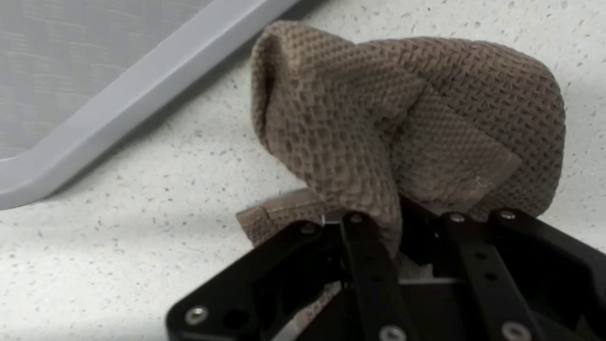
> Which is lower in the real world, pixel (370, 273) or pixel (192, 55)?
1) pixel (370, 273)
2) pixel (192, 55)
2
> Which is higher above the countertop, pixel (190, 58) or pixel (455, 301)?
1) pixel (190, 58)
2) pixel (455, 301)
2
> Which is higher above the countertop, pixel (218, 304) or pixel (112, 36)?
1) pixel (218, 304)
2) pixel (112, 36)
1
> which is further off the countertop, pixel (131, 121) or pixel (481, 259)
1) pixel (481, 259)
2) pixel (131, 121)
1
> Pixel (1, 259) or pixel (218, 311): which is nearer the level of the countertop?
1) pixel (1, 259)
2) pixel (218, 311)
1
